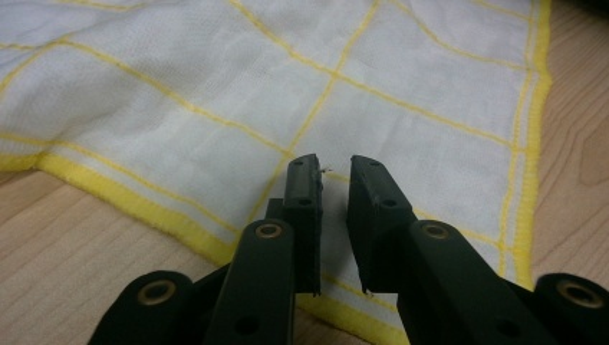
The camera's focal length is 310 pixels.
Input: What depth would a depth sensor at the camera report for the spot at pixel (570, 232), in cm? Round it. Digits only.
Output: 12
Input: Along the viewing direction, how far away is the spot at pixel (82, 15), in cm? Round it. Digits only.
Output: 14
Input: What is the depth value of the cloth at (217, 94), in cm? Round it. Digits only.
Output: 13
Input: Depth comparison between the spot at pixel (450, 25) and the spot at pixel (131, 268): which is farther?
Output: spot at pixel (450, 25)
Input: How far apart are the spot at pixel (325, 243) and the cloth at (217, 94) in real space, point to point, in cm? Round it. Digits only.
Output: 8
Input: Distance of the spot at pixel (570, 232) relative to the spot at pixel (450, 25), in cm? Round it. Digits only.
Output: 12
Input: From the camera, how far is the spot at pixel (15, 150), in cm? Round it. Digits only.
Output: 11
